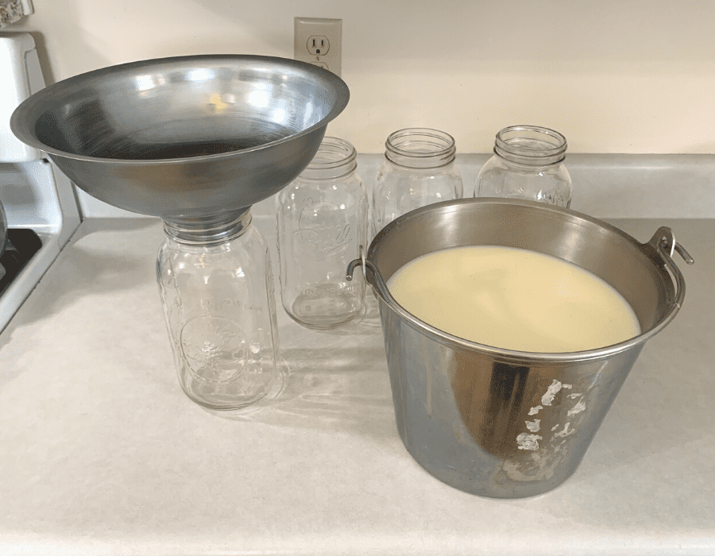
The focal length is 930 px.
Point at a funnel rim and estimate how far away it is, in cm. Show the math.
Pixel: (74, 80)
Edges: (9, 123), (348, 90)
Size in pixels = sqrt((348 - 9)^2 + (123 - 90)^2) = 341 px
Real size: about 32.7 cm
Distance = focal length * real size / size in pixels = 930 * 32.7 / 341 = 89.2 cm
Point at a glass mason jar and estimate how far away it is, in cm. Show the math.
Pixel: (220, 311)
Edges: (206, 219), (236, 411)
Size in pixels = sqrt((236 - 206)^2 + (411 - 219)^2) = 194 px
Real size: about 22.4 cm
Distance = focal length * real size / size in pixels = 930 * 22.4 / 194 = 107.4 cm
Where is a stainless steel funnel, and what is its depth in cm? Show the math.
Pixel: (184, 131)
Edges: (22, 140), (344, 107)
Size in pixels = sqrt((344 - 22)^2 + (140 - 107)^2) = 324 px
Real size: about 33.4 cm
Distance = focal length * real size / size in pixels = 930 * 33.4 / 324 = 95.9 cm
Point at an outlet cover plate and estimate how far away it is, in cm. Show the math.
Pixel: (318, 42)
Edges: (297, 17), (342, 69)
Size in pixels = sqrt((342 - 297)^2 + (69 - 17)^2) = 69 px
Real size: about 8.7 cm
Distance = focal length * real size / size in pixels = 930 * 8.7 / 69 = 117.3 cm
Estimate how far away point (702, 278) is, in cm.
121.7
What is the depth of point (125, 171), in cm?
78.3
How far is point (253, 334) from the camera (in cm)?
111.3
